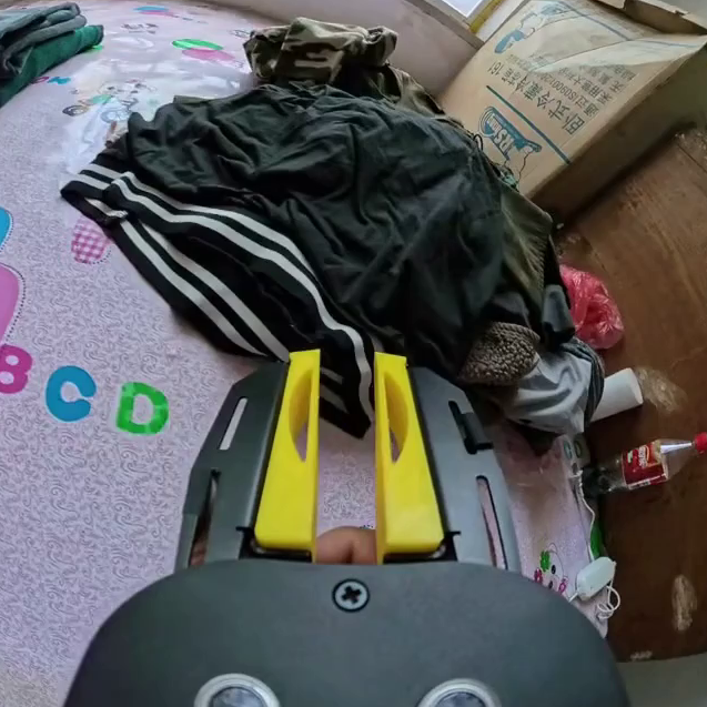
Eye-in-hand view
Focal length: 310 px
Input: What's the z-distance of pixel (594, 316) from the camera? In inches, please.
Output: Around 26.5 inches.
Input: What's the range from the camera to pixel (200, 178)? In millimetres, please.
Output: 352 millimetres.
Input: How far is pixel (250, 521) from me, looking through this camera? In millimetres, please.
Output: Roughly 60 millimetres.
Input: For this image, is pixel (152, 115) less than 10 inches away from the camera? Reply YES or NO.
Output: NO
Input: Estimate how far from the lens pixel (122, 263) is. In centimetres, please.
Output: Somewhere near 27.7 centimetres.
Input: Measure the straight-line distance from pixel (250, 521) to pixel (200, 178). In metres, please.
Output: They're about 0.440 metres apart.
